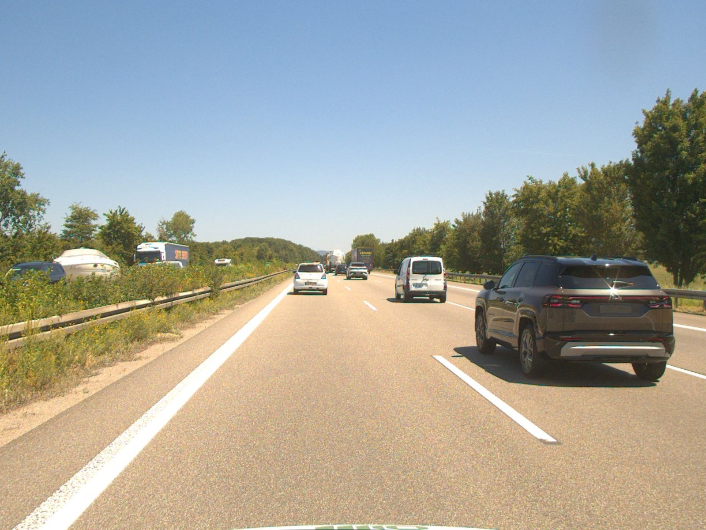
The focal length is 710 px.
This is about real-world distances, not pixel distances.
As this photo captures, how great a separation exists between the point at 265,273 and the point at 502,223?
99.5ft

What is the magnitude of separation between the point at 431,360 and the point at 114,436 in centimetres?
629

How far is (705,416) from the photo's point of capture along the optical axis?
750cm

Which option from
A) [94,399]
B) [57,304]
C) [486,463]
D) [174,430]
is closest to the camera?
[486,463]

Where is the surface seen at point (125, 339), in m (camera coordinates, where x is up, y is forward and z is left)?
(-1.24, 12.30, 3.95)

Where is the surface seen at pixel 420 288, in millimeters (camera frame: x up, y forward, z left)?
(-856, 27861, -2640)

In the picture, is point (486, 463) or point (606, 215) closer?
point (486, 463)

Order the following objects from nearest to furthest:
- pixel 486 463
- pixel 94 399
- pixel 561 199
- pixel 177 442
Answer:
pixel 486 463, pixel 177 442, pixel 94 399, pixel 561 199

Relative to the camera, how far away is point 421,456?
5.73 metres

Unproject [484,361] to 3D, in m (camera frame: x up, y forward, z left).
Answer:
(-1.47, 11.45, -2.10)

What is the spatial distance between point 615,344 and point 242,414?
4.24m

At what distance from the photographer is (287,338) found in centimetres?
1464

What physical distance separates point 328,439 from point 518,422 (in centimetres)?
198

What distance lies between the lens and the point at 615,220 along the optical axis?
1777 inches

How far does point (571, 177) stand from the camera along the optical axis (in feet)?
182

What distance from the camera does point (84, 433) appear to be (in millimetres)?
6304

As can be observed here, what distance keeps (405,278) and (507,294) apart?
61.1ft

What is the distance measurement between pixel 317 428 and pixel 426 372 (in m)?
3.83

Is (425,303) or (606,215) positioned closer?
(425,303)

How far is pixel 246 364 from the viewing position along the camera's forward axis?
10.7 m

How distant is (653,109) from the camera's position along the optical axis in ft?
124

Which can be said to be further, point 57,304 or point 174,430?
point 57,304

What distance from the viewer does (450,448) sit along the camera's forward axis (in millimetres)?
6081
